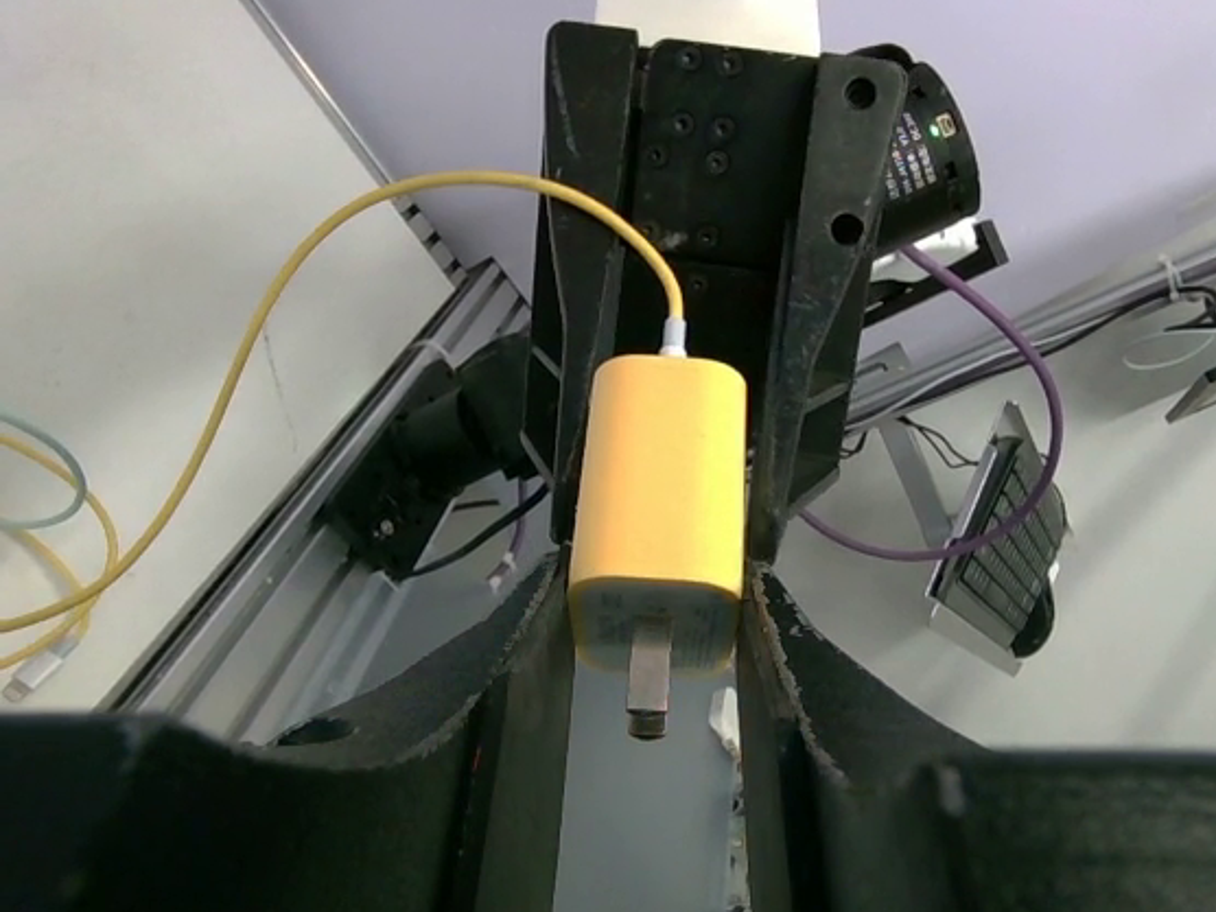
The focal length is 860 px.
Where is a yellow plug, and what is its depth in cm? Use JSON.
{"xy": [659, 532], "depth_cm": 12.6}
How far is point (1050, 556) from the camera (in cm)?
90.6
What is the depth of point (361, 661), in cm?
49.5
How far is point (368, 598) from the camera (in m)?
0.520
